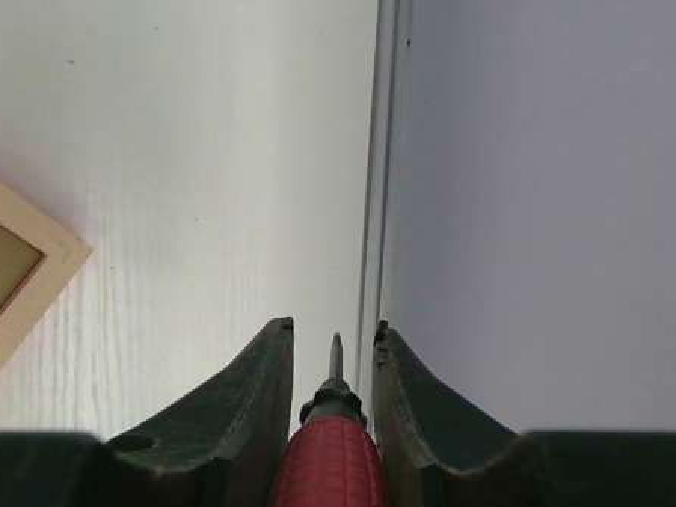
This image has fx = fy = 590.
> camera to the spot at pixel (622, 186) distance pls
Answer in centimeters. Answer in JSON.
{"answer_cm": 30.3}
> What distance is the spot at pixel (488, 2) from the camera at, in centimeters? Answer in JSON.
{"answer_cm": 36.9}
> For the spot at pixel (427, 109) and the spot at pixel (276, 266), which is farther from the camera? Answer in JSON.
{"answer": "spot at pixel (427, 109)"}
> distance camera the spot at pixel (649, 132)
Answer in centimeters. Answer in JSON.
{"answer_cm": 29.0}
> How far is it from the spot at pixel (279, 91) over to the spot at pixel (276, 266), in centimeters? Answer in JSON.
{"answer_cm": 10.0}
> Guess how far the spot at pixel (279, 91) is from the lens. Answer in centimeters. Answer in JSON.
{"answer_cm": 33.4}
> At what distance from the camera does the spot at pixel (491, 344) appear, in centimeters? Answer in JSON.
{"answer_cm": 37.7}
